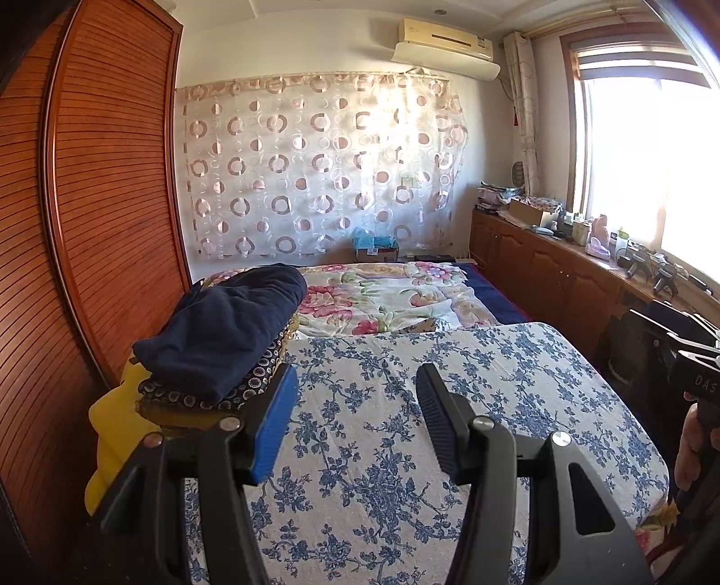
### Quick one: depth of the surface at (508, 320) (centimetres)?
99

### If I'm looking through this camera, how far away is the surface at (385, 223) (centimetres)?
212

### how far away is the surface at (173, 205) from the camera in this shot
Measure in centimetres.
98

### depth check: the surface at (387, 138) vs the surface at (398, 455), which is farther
surface at (387, 138)

